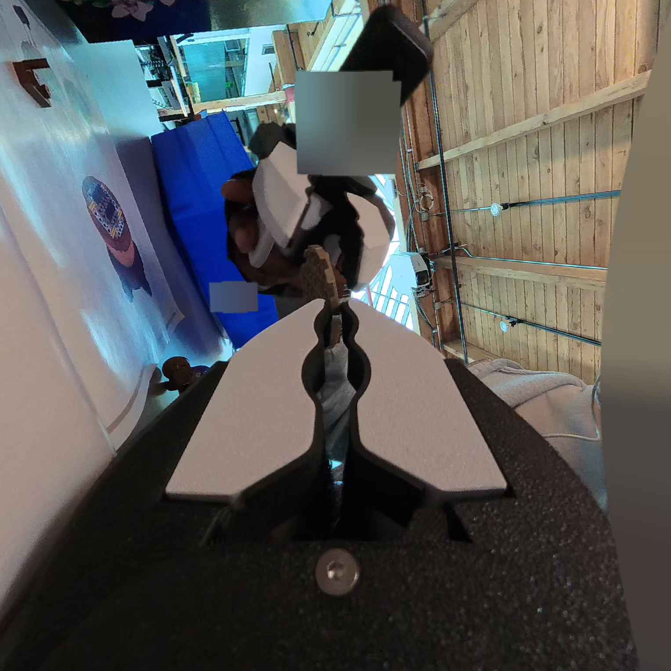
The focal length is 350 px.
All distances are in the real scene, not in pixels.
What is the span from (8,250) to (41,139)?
78mm

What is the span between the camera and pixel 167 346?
230 millimetres

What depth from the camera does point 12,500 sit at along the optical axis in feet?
0.225

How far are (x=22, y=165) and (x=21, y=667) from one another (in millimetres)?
135

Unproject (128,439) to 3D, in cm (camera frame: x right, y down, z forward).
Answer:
(-7.7, 3.9, 13.3)

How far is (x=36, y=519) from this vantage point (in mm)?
74

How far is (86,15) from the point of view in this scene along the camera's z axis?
23.2cm

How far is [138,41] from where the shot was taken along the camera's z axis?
339.2 centimetres

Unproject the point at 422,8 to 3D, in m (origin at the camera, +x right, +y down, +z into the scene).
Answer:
(0.942, -3.540, 3.723)

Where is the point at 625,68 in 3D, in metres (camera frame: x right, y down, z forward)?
(1.958, -1.805, 2.324)

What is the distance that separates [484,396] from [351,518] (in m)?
0.181

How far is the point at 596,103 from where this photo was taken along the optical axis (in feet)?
7.687

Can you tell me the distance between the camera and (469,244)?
426.6 centimetres

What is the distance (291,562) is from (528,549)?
0.037 m

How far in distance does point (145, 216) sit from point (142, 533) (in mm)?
290

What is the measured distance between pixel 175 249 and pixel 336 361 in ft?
0.720

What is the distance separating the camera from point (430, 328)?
4.902 m

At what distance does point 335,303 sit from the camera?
5.48 inches
